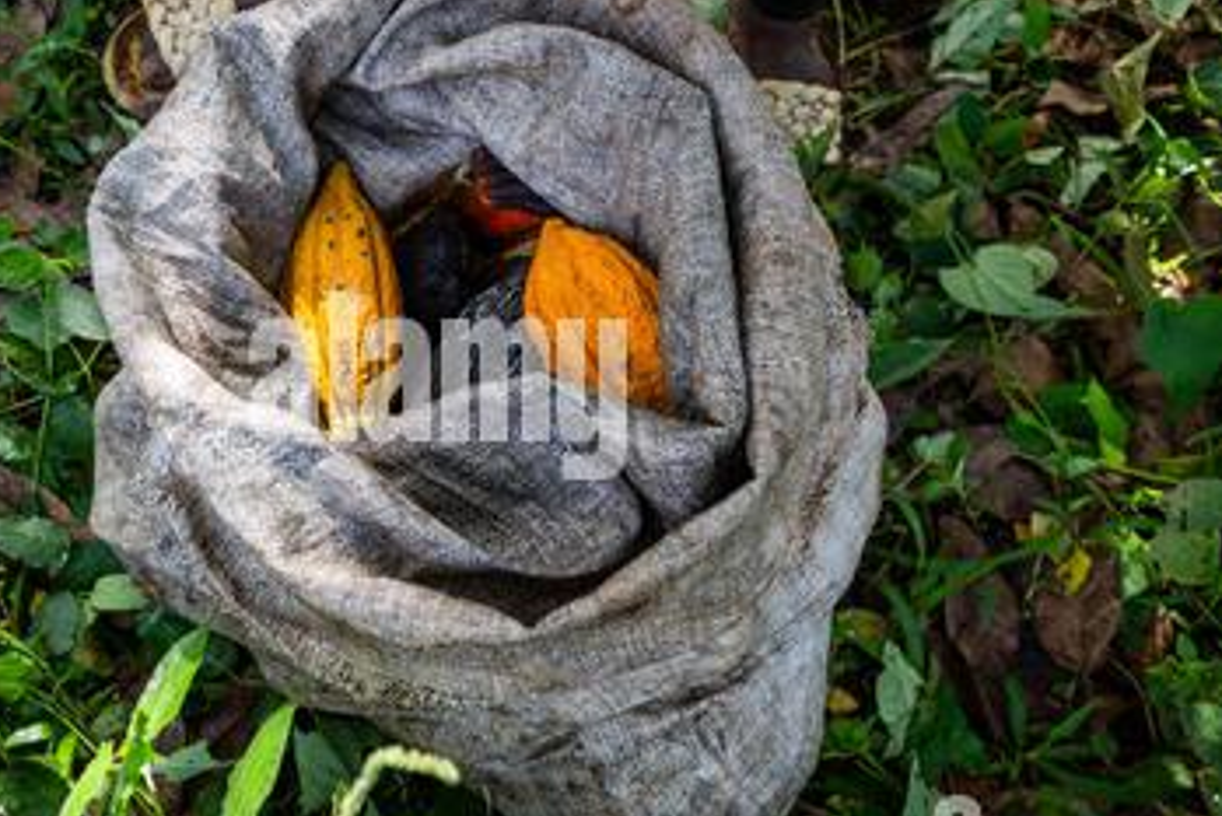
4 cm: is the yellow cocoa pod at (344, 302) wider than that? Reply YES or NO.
YES
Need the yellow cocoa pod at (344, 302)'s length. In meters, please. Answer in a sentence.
The true length of the yellow cocoa pod at (344, 302), not its pixel size, is 0.184 m.
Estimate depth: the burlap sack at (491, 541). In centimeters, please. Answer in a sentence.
From the viewpoint of this photo, the burlap sack at (491, 541) is 139.4 cm away.
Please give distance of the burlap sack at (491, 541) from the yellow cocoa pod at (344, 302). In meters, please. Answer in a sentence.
The straight-line distance between the burlap sack at (491, 541) and the yellow cocoa pod at (344, 302) is 0.221 m.
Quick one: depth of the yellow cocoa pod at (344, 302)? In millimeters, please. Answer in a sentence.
The yellow cocoa pod at (344, 302) appears at a camera distance of 1519 mm.
